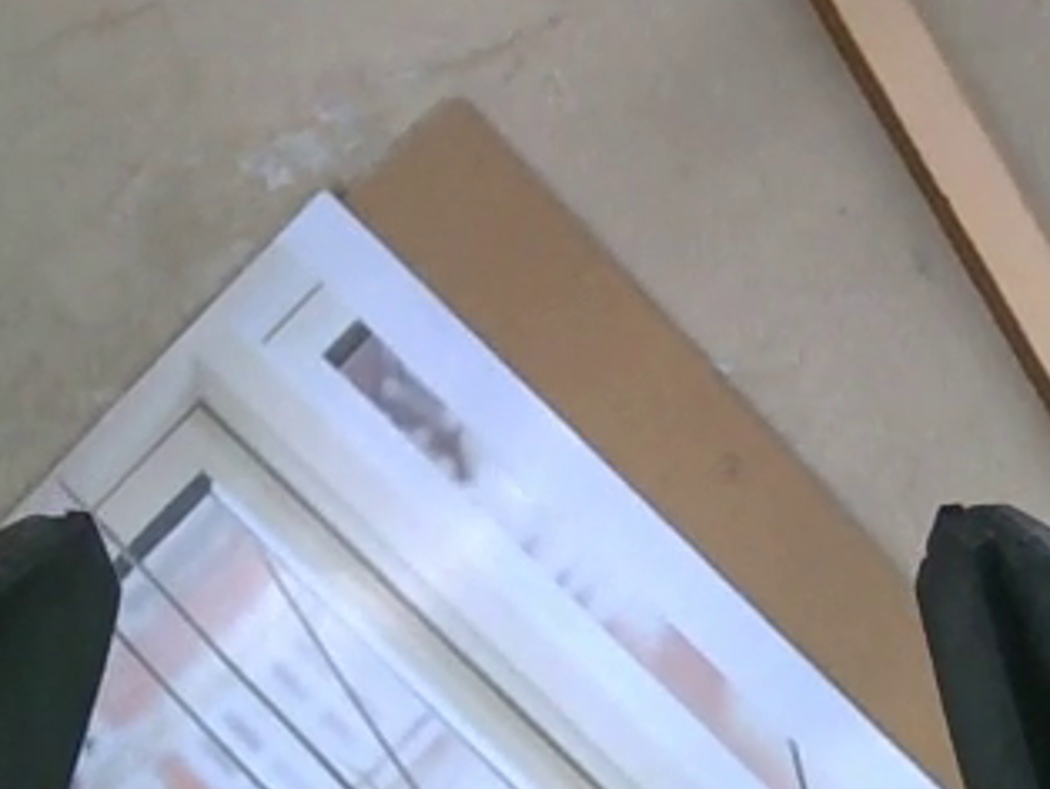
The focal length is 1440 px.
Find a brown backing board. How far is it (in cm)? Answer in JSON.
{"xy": [663, 386], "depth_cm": 33.3}
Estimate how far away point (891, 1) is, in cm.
32.7
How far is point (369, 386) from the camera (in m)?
0.333
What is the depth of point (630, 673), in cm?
33.2
